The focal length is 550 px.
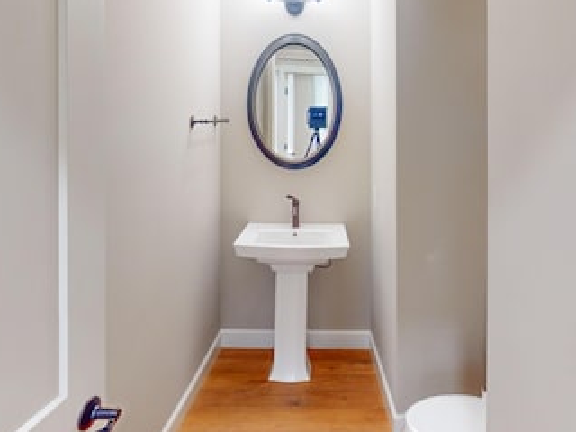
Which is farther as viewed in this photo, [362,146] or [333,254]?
[362,146]

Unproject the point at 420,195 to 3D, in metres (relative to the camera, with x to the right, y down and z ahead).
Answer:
(0.59, -0.09, 2.42)

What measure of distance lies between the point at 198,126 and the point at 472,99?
1.52 metres

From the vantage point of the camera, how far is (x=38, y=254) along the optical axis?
794 millimetres

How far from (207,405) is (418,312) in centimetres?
120

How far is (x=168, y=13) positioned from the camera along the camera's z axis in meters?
2.50

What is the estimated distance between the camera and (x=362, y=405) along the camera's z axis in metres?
2.80

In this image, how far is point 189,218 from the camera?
289 centimetres

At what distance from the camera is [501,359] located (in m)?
1.12

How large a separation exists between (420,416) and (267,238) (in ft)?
5.61

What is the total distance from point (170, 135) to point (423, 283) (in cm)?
131

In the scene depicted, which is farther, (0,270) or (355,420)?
(355,420)

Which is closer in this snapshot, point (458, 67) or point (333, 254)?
point (458, 67)

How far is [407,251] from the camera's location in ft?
7.92

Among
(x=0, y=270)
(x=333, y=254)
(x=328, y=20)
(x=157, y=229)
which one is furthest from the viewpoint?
(x=328, y=20)

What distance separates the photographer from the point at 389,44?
2668 millimetres

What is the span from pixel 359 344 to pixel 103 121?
3.05 m

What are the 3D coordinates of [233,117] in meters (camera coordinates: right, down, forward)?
(-0.36, -0.66, 3.77)

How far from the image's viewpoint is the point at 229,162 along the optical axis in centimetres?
377

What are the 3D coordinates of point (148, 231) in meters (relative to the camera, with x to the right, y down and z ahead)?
(-0.54, 0.06, 2.17)

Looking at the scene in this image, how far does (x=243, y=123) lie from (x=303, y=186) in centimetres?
58

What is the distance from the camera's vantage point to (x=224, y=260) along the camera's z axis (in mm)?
3800

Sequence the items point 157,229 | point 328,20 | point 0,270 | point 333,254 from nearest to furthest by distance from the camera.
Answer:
point 0,270 < point 157,229 < point 333,254 < point 328,20
